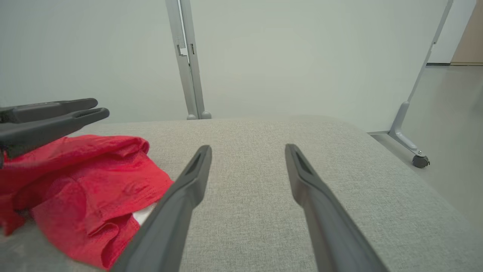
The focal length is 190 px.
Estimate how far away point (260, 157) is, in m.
0.303
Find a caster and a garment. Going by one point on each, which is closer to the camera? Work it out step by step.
Caster: pixel (420, 162), depth ≈ 84.0 cm
Garment: pixel (94, 170), depth ≈ 22.1 cm
Comparison: 22.1 < 84.0
Closer: garment
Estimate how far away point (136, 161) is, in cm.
24.7
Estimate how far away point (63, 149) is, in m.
0.200
